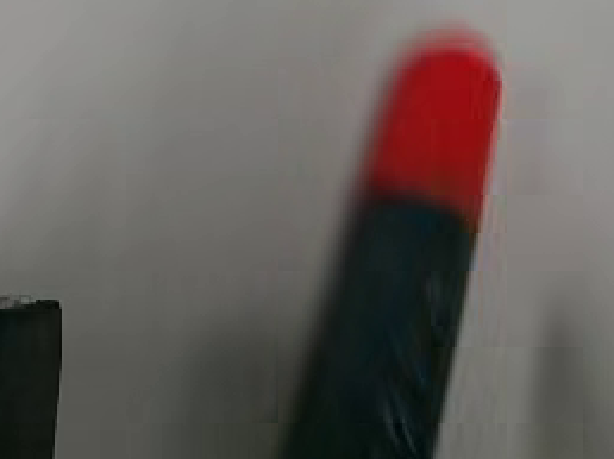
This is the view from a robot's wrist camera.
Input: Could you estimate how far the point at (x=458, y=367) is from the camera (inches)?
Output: 4.8 in
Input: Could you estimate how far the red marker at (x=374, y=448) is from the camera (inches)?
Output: 4.1 in
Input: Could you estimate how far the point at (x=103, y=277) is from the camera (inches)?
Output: 4.7 in
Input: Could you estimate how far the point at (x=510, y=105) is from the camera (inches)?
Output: 5.7 in
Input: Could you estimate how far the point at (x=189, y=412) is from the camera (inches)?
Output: 4.4 in
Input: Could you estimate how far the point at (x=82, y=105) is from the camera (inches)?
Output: 5.3 in
